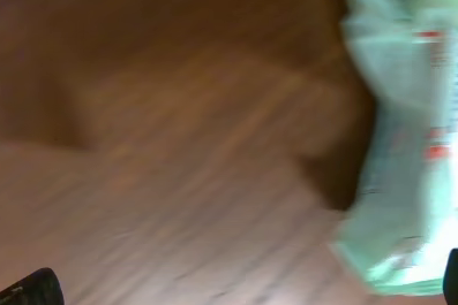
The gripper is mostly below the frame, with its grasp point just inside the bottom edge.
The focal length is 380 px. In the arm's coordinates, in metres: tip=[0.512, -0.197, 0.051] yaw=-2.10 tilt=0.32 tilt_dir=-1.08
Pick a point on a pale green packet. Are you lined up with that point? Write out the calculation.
Pale green packet: pixel (453, 135)
Spot straight below the gripper: (219, 223)
Error right in the image ~ 0.066 m
Error up in the image ~ 0.038 m
Image right, in the arm's axes = (cos(yaw), sin(yaw)) = (cos(-2.10), sin(-2.10)) = (-0.505, -0.863)
Image up, in the arm's axes = (-sin(yaw), cos(yaw)) = (0.863, -0.505)
Move = error right * image right + error up * image up = 0.066 * (-0.505, -0.863) + 0.038 * (0.863, -0.505) = (-0.001, -0.076) m
Goal = tip + move = (0.512, -0.197) + (-0.001, -0.076) = (0.511, -0.273) m
Distance to move = sqrt((-0.001)**2 + (-0.076)**2) = 0.076 m
Lined up (within 0.02 m)? 0.076 >= 0.02, so no
